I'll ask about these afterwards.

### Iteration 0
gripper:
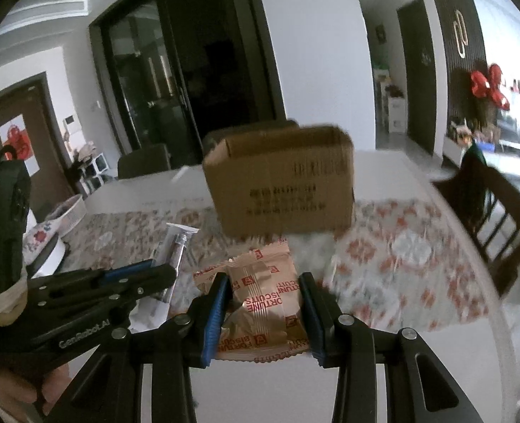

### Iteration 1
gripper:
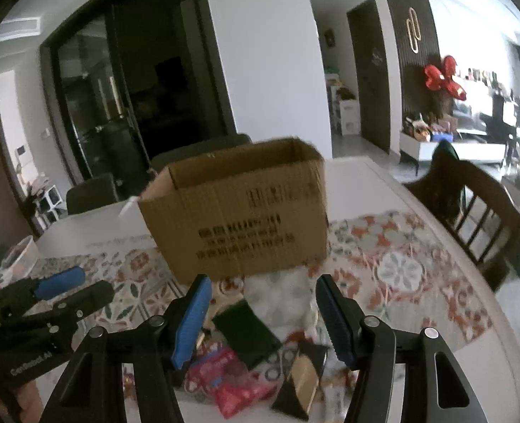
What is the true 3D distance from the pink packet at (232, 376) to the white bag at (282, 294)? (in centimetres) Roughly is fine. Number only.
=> 13
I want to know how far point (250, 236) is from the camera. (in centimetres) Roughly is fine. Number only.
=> 27
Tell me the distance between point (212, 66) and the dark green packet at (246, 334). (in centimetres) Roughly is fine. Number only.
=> 135
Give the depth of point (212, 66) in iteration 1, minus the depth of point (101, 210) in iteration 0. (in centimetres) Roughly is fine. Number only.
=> 38
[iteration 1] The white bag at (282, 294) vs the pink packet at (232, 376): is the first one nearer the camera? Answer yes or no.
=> No
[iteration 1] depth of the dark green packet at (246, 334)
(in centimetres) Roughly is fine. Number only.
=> 23
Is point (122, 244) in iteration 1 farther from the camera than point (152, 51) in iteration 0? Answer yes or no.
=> No
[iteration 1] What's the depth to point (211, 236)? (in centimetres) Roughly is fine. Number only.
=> 27
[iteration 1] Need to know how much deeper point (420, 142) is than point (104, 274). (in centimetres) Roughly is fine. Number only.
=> 125
